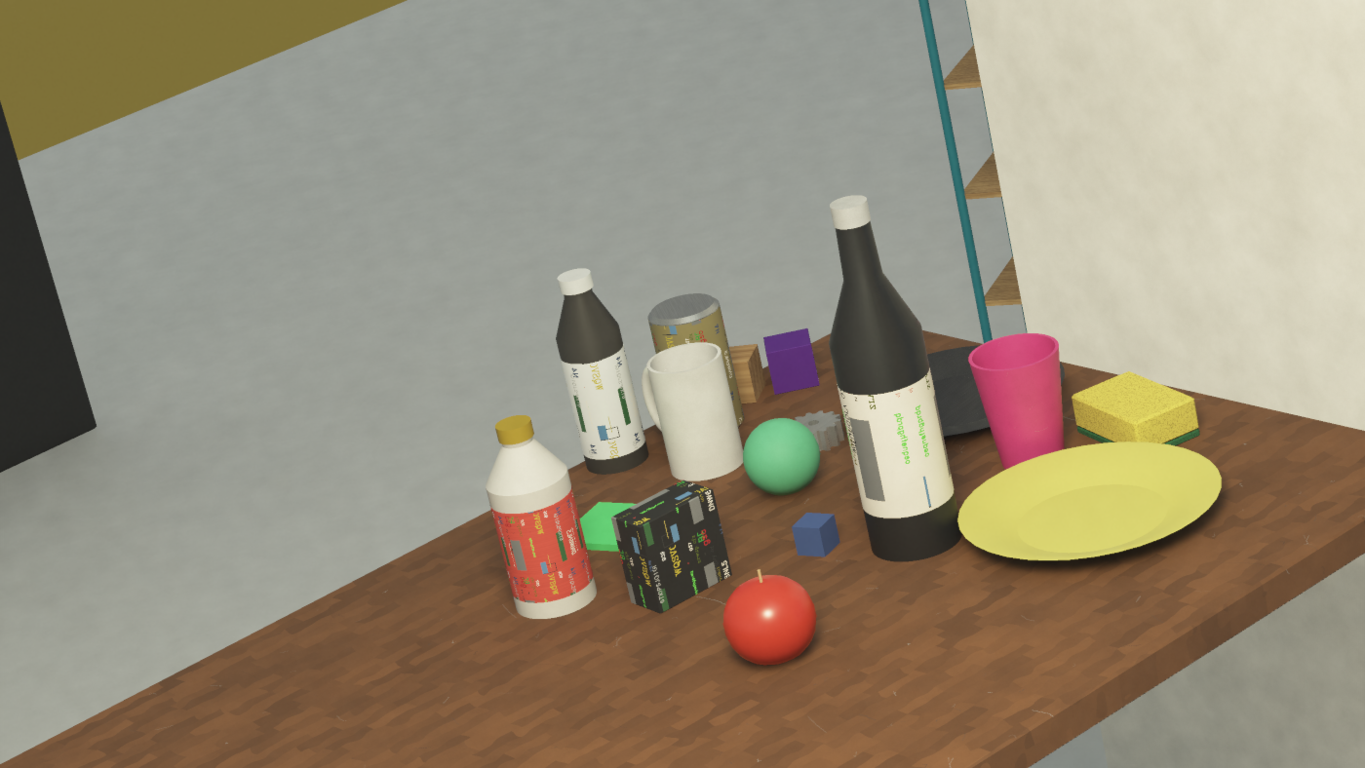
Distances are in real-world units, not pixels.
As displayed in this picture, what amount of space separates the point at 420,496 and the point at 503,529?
95.65 inches

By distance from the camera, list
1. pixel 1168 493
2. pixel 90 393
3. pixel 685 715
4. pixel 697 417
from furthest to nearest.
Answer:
1. pixel 90 393
2. pixel 697 417
3. pixel 1168 493
4. pixel 685 715

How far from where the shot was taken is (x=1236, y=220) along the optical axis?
3.192 meters

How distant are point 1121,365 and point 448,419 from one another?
2268 millimetres

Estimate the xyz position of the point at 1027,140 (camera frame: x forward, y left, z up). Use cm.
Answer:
(337.7, -33.8, 23.8)

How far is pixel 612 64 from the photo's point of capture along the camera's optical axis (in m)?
7.171

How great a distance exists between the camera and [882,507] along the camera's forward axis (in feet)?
9.170

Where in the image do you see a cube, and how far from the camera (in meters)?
(791, 361), 3.183 meters

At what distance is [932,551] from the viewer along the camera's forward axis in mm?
2805

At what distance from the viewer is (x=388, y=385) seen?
571.6cm

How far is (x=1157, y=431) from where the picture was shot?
2.893m

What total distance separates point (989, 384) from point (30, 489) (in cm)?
303.7

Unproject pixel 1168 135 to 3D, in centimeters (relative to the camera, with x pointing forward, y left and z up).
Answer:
(321.8, -45.4, 23.2)

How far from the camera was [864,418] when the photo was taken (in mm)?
2766

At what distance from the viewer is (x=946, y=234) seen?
5.825 metres

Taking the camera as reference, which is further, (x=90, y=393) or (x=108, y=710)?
(x=90, y=393)

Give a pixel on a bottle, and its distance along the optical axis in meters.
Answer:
[888,403], 2.754 meters

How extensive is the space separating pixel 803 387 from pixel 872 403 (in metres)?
0.438

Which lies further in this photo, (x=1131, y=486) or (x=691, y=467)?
(x=691, y=467)
